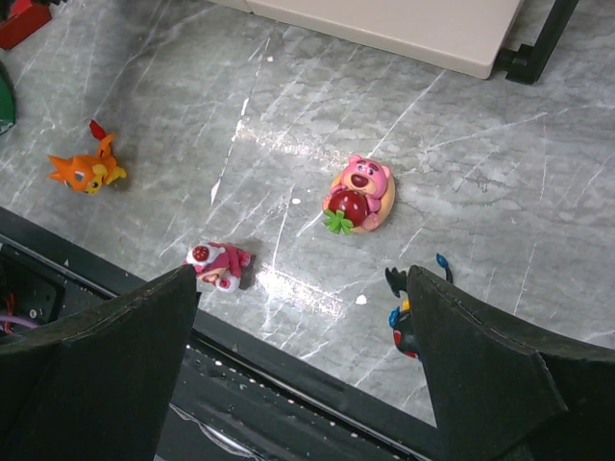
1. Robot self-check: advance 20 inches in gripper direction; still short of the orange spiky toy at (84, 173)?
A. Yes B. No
B.
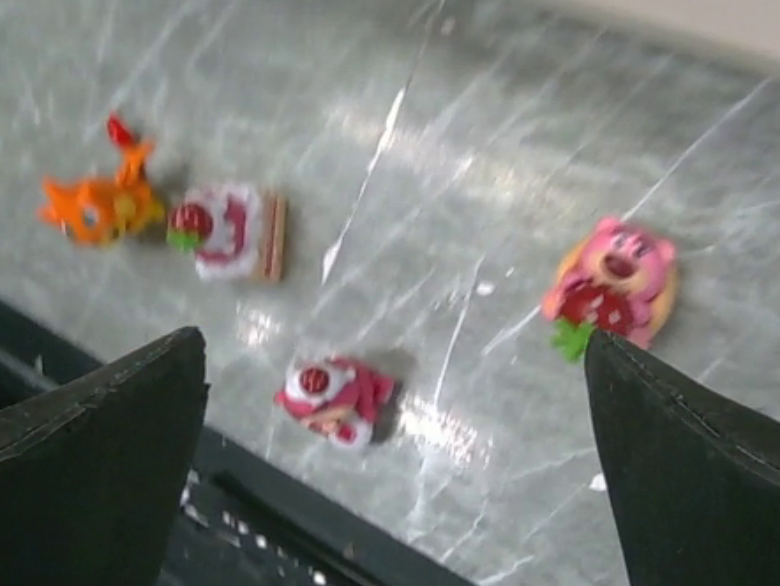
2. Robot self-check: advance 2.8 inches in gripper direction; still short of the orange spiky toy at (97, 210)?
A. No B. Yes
B.
